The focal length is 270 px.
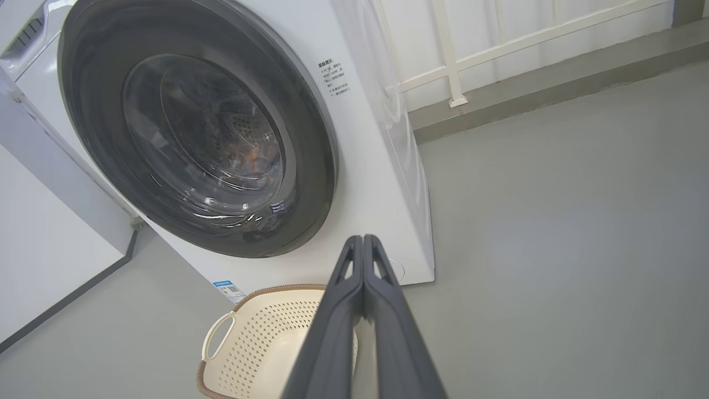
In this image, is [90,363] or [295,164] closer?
[295,164]

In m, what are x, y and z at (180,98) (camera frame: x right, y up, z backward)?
(-0.302, 0.169, -0.457)

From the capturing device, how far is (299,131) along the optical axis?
359 millimetres

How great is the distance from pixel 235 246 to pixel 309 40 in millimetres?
397

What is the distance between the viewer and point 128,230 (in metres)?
1.48

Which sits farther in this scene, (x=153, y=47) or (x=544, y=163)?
(x=544, y=163)

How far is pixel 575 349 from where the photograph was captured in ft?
1.22

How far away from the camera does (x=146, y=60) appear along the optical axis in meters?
0.37

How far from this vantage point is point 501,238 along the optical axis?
1.931ft

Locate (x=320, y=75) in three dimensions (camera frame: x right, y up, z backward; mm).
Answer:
(-45, 157, -349)

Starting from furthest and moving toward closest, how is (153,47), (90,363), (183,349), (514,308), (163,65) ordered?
1. (90,363)
2. (183,349)
3. (514,308)
4. (163,65)
5. (153,47)

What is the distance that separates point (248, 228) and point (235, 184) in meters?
0.13

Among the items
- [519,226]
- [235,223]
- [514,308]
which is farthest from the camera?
[519,226]

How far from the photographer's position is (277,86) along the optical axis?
0.33 meters

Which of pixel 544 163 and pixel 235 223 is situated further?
pixel 544 163

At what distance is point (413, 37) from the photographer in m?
0.98

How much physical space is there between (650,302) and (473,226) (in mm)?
323

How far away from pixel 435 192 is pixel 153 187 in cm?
70.7

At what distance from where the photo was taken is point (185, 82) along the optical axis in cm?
43.5

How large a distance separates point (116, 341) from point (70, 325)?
20.21 inches

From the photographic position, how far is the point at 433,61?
101.4 cm

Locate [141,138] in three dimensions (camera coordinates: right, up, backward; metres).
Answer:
(-0.384, 0.105, -0.471)

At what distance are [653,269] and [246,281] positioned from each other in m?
0.79
